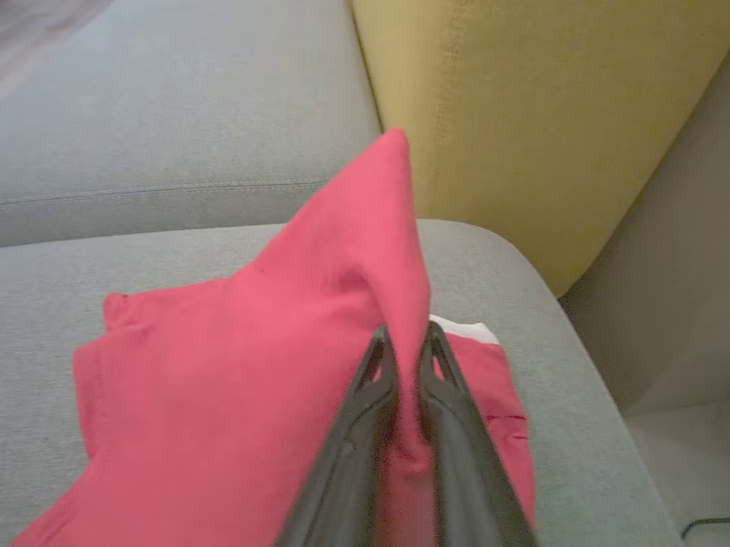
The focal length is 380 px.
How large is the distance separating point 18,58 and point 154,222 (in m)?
1.96

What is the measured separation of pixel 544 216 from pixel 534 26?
0.666ft

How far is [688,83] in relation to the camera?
0.34 meters

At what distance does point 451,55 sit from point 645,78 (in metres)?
0.19

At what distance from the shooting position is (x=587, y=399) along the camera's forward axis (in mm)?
236

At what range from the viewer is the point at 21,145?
48.2cm

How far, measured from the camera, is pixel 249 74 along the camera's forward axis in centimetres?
62.2

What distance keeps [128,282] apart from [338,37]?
28.62 inches

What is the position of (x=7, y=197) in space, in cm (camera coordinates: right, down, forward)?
(-38.7, -8.2, 43.6)

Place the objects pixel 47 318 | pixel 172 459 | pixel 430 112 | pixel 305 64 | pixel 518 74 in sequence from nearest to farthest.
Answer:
pixel 172 459 < pixel 47 318 < pixel 518 74 < pixel 430 112 < pixel 305 64

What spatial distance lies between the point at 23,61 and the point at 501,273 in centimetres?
223.5

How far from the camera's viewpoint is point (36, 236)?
0.43 meters

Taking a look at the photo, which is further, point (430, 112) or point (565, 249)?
point (565, 249)

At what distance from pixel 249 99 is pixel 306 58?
0.646 ft

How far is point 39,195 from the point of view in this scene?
43.7cm

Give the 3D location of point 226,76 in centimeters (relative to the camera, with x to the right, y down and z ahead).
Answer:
(-21.0, -30.0, 61.3)

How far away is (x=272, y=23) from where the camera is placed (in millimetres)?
821

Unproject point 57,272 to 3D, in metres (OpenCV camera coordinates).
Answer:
(-0.241, 0.000, 0.313)

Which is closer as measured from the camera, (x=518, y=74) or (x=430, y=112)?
(x=518, y=74)

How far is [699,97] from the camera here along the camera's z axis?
35.1cm

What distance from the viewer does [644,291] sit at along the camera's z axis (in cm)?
46.6

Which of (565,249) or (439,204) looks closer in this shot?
(439,204)

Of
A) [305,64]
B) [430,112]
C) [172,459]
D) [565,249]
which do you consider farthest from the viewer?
[305,64]
